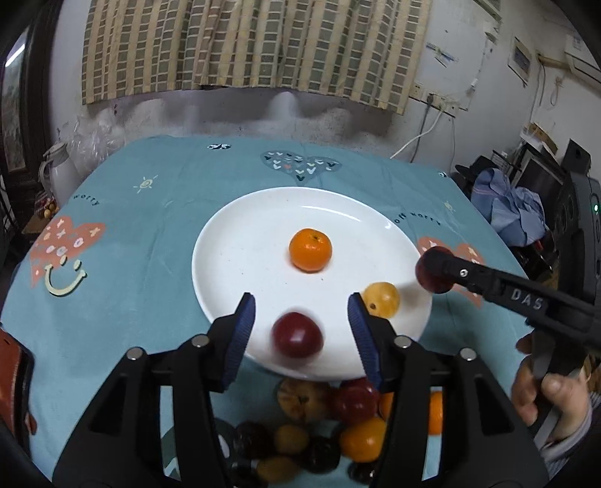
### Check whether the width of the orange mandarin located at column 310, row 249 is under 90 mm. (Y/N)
Y

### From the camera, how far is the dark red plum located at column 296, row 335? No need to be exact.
151 mm

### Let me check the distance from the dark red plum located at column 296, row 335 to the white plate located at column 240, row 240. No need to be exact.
143 mm

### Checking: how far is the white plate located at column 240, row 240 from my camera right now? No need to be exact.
259 mm

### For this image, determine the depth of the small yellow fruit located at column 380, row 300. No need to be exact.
199 mm

